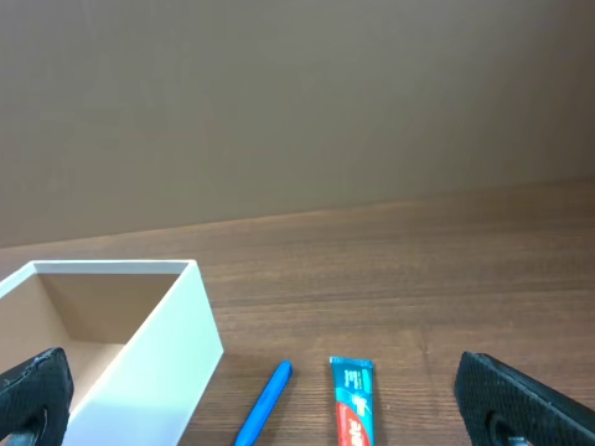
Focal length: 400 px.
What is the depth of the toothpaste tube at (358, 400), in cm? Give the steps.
Actual span ≈ 2.7 cm
Endpoints: (336, 401), (373, 400)
Span in pixels = √((373 - 336)² + (401 - 400)²) = 37 px
Distance from the camera = focal length × actual span / span in pixels = 400 × 2.7 / 37 = 29.2 cm
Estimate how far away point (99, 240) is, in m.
0.67
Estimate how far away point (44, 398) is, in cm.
8.2
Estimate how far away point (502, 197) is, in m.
0.56
